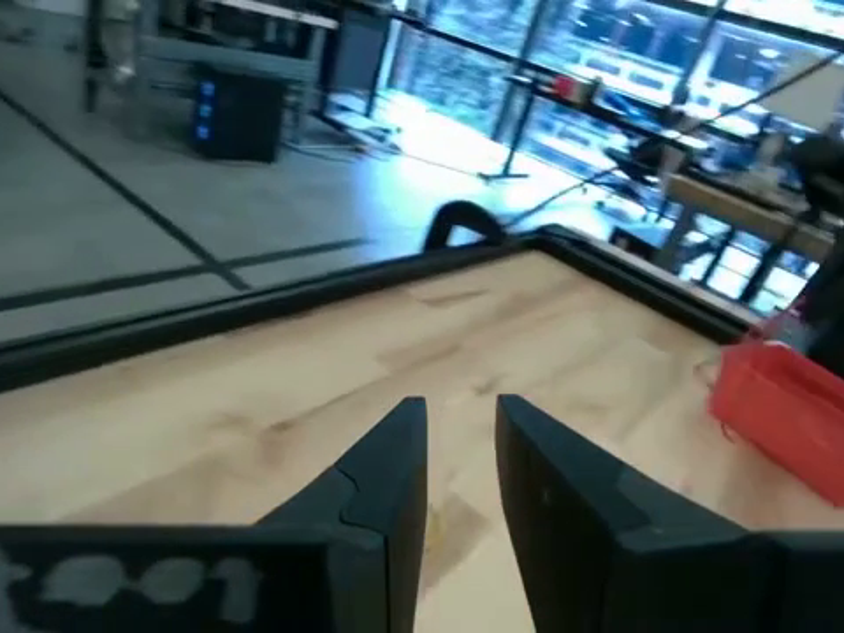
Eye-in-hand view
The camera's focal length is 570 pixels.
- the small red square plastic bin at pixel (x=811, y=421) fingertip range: 45 centimeters.
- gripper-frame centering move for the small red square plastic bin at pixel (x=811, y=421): Right 30 centimeters, down 17 centimeters.
